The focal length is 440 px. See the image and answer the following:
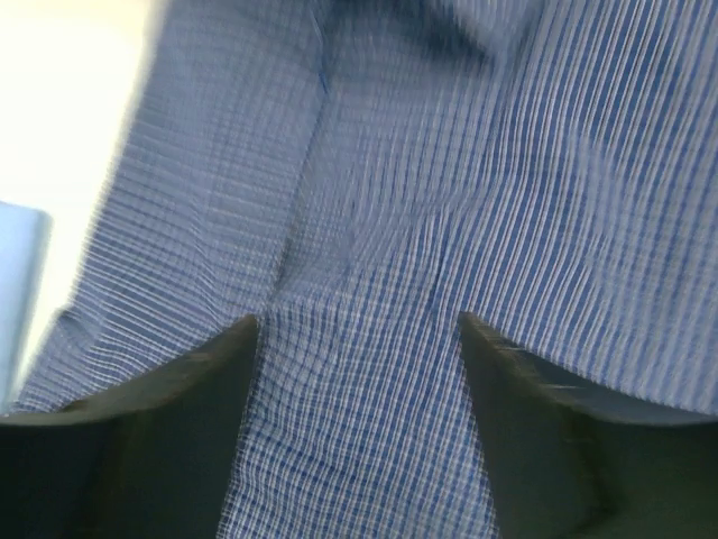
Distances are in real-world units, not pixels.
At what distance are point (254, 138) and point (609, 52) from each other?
200mm

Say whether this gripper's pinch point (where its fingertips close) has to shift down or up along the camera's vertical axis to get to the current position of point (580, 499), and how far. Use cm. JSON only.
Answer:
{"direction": "down", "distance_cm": 1.9}

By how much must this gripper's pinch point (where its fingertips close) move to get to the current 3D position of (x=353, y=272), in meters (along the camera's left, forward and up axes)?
(0.003, 0.104, 0.013)

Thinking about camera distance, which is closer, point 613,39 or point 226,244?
point 613,39

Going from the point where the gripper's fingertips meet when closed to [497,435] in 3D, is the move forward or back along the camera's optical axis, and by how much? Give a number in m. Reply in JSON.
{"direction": "back", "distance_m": 0.043}

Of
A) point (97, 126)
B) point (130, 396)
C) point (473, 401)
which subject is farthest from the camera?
point (97, 126)

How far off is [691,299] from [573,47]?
139 millimetres

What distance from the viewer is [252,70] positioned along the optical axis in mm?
270

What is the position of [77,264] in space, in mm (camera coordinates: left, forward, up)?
(208, 317, 0)

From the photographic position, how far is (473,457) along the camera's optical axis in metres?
0.233

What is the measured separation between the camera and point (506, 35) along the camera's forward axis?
0.232 meters

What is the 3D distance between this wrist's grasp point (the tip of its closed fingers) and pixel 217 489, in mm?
67

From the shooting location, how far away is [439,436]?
239 millimetres

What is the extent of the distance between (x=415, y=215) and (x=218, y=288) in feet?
0.419

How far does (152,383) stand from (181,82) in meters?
0.257

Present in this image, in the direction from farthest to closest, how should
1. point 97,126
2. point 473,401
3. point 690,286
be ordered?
point 97,126, point 690,286, point 473,401

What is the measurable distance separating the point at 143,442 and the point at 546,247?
0.208 m

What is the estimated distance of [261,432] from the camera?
265 mm

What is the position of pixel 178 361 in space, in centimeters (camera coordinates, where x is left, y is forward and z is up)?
(4.2, 10.0, -2.2)

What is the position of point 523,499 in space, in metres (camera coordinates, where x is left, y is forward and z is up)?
(-0.034, 0.090, -0.049)

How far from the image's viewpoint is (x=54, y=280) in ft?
1.059

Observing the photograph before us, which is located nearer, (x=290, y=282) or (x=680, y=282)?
(x=680, y=282)

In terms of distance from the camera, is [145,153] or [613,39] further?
[145,153]

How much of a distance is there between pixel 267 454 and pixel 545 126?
245 mm

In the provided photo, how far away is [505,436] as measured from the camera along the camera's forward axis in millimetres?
101

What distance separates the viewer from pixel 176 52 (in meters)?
0.287

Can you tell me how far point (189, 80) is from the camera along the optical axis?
0.284 meters
